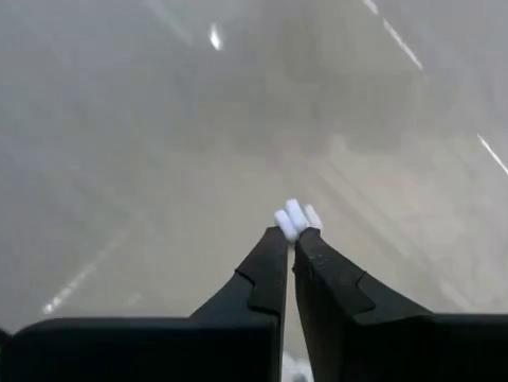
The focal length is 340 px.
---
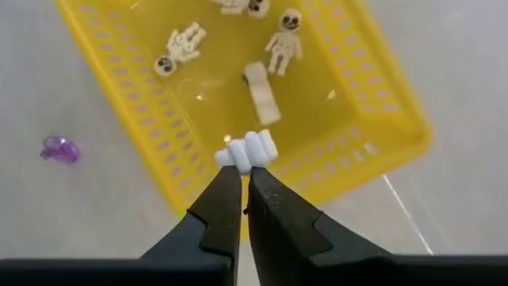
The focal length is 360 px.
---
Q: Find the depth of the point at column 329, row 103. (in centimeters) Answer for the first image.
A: The camera is 13.6 cm from the point at column 329, row 103.
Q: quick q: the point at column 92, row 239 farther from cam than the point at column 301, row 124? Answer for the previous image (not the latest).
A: Yep
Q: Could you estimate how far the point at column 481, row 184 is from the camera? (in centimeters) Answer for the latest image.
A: Maybe 21.0 cm.
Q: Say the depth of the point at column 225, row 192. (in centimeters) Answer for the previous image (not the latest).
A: The camera is 15.5 cm from the point at column 225, row 192.
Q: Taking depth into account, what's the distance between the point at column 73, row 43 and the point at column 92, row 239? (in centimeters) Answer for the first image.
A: Straight line: 8.8 cm.
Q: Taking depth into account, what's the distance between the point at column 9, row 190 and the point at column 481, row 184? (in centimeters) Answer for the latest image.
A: It comes to 28.6 cm.
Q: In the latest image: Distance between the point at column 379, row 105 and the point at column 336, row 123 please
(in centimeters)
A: ~3.3 cm
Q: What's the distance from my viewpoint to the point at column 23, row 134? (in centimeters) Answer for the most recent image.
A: 21.3 cm, roughly.
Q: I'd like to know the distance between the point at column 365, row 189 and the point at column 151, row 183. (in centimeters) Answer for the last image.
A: I get 12.7 cm.
